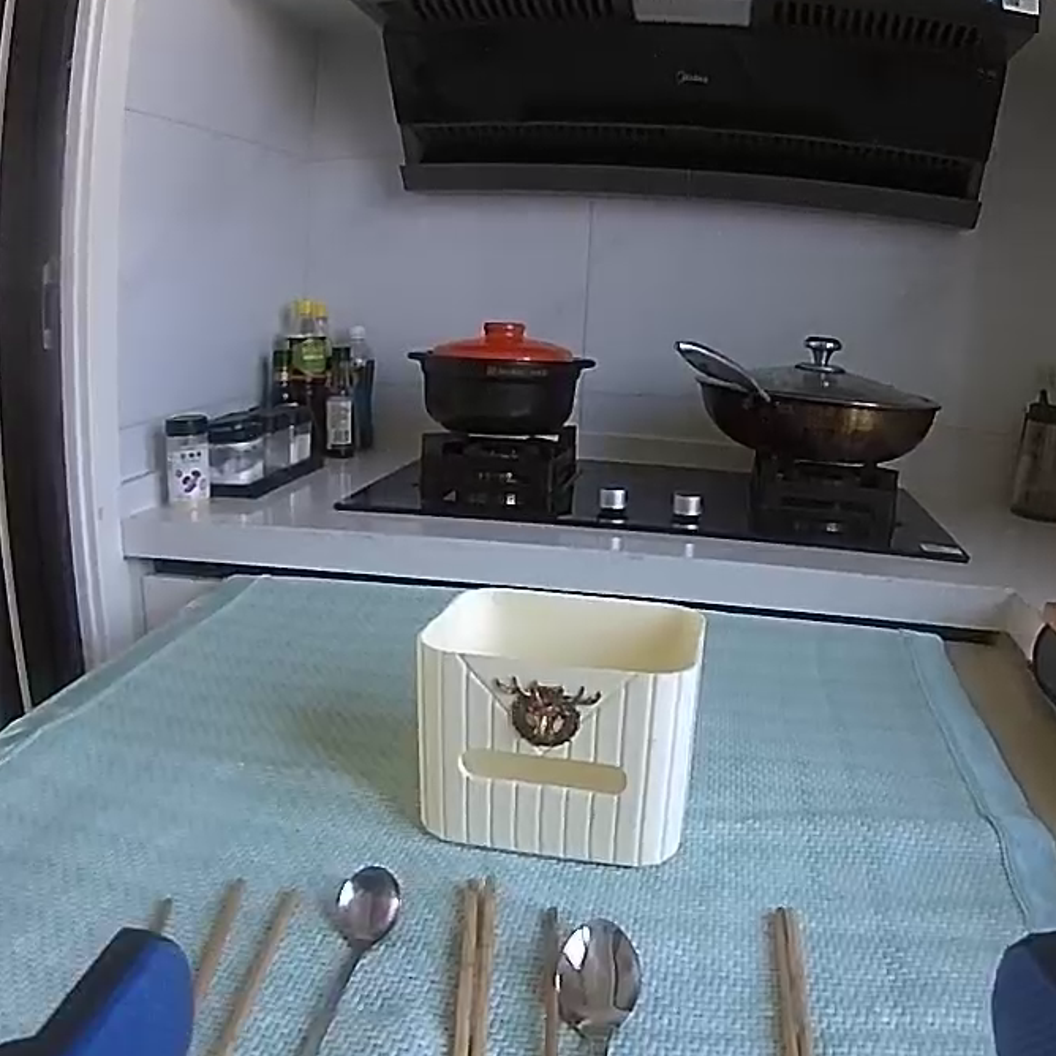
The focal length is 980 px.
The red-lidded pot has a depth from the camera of 47.5 inches.
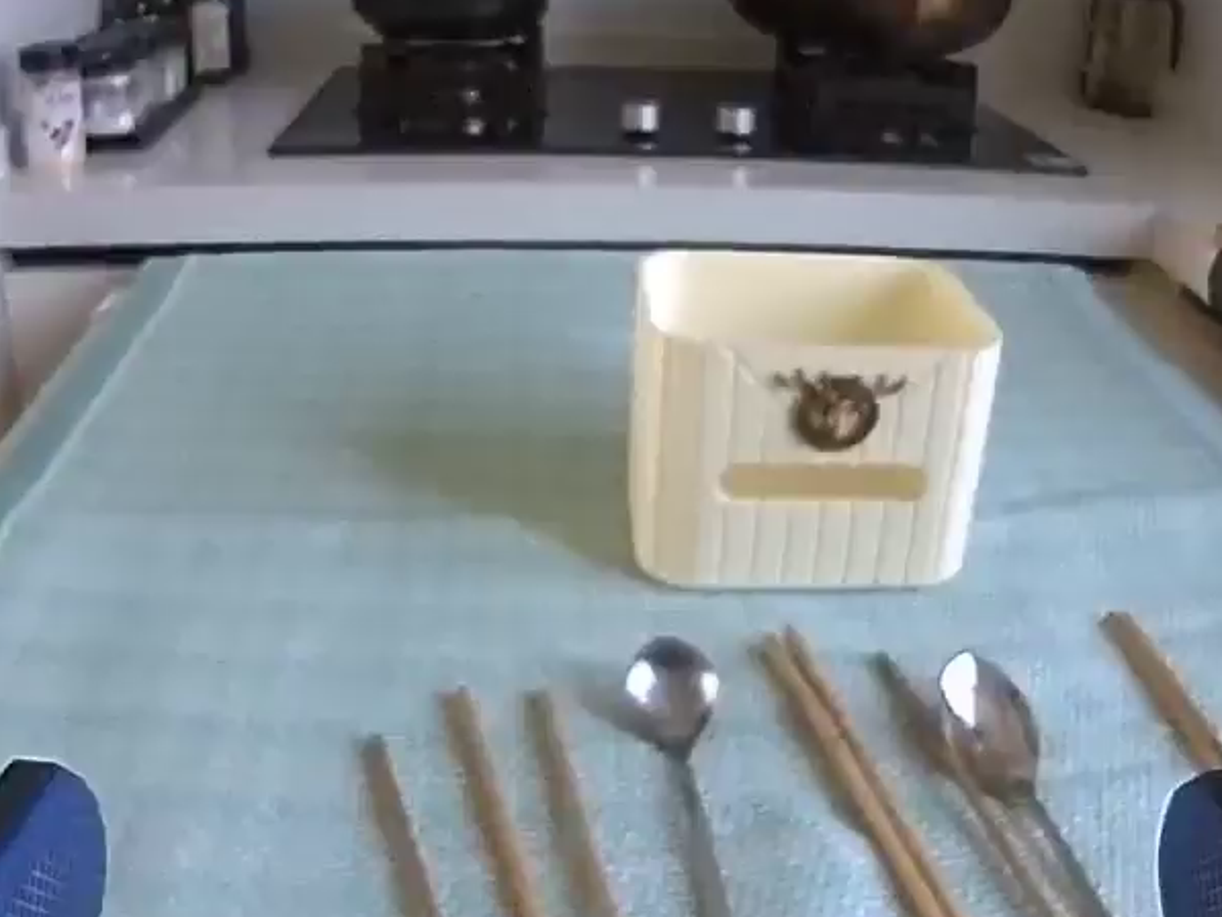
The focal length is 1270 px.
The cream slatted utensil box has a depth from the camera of 21.4 inches.
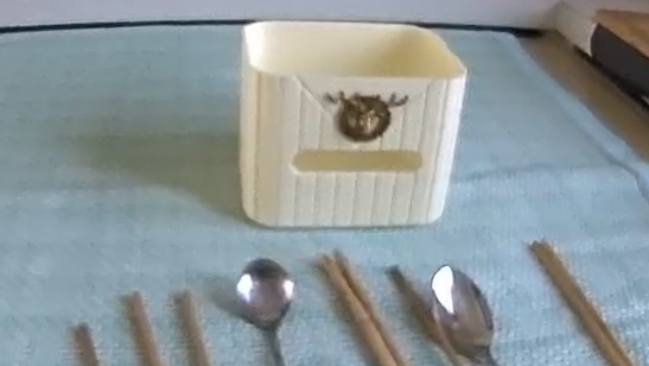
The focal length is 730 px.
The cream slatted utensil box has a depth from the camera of 20.0 inches.
